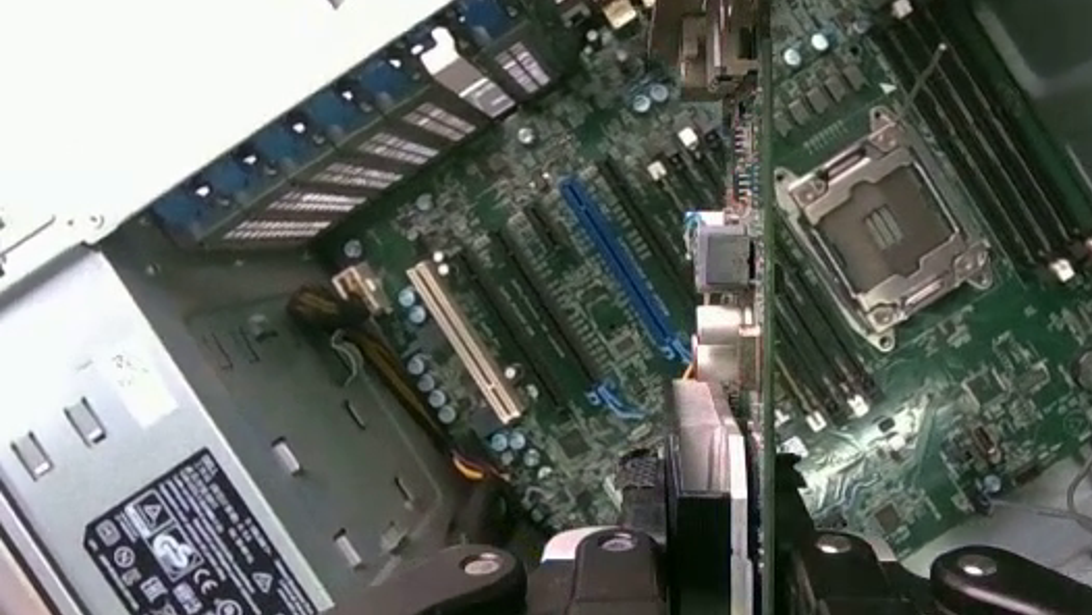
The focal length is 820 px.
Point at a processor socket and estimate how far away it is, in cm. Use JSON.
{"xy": [893, 246], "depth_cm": 39.0}
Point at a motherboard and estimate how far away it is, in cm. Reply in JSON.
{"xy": [951, 356], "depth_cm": 39.3}
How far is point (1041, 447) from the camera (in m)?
0.395
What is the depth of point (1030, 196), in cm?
38.9
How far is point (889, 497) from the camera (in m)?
0.395
